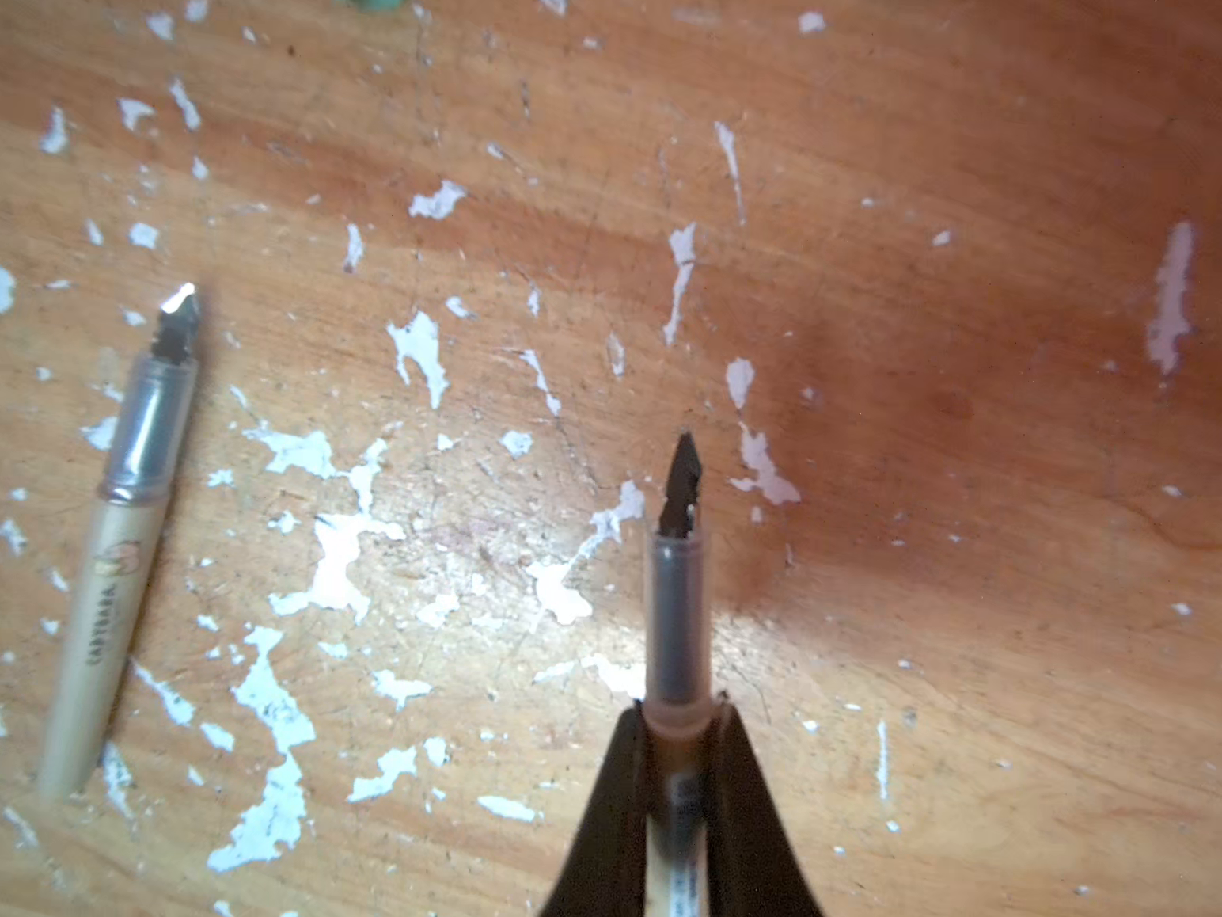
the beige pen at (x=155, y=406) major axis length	127 millimetres
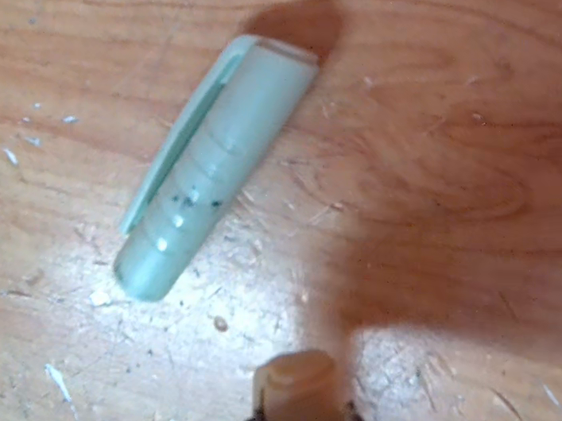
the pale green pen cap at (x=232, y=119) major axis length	55 millimetres
